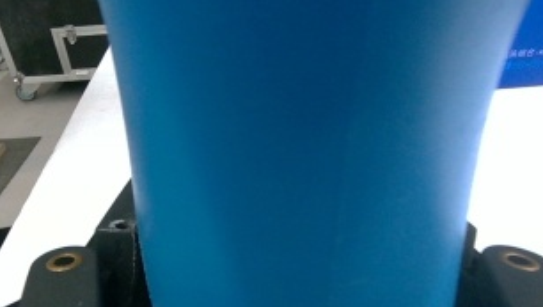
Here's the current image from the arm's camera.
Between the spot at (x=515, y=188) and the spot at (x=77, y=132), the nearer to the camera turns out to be the spot at (x=515, y=188).
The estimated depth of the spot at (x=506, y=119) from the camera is 28.3 centimeters.
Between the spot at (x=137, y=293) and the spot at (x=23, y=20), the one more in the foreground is the spot at (x=137, y=293).
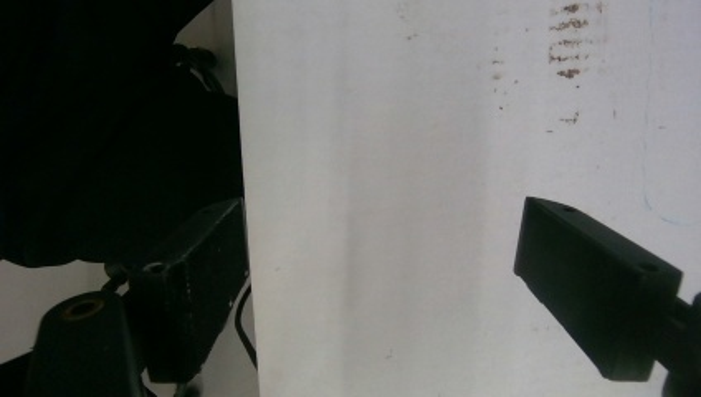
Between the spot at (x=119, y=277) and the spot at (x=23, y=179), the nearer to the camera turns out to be the spot at (x=23, y=179).
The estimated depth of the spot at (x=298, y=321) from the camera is 26.5 centimeters.
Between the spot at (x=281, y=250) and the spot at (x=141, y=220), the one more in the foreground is the spot at (x=281, y=250).
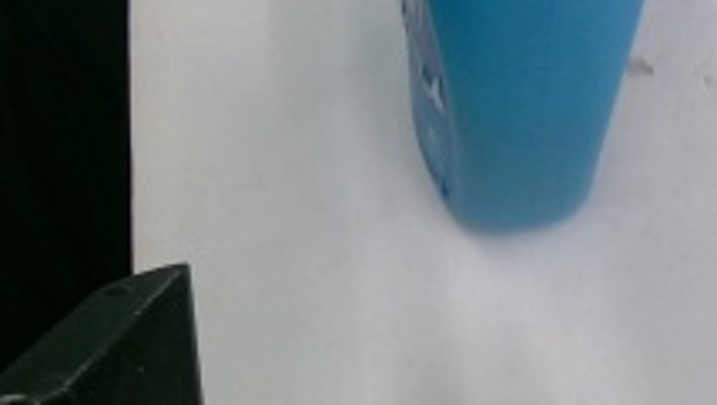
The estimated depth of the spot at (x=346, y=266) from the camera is 21.0 centimeters.
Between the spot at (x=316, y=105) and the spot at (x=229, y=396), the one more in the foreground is the spot at (x=229, y=396).
